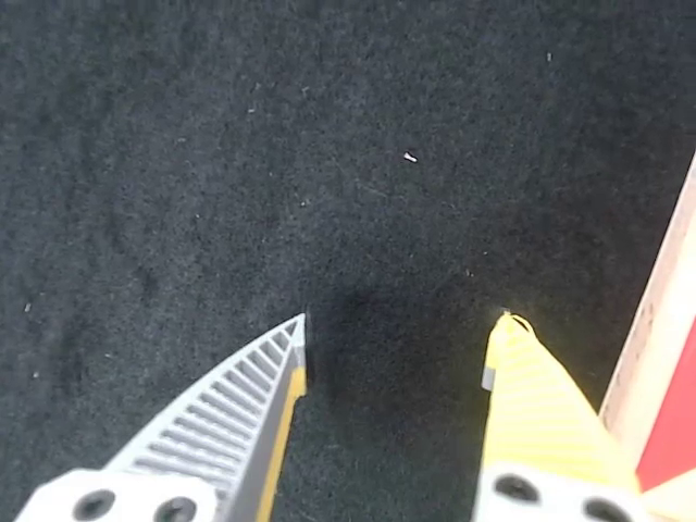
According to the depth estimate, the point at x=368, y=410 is 13.7 centimetres from the camera.
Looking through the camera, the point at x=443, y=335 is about 13.7 centimetres away.
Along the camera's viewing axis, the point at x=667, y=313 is 13.2 centimetres out.
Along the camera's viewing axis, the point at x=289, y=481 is 13.8 centimetres out.
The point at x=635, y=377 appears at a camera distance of 13.2 centimetres.
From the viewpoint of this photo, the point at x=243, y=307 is 13.6 centimetres away.
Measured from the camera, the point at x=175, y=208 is 13.5 centimetres away.
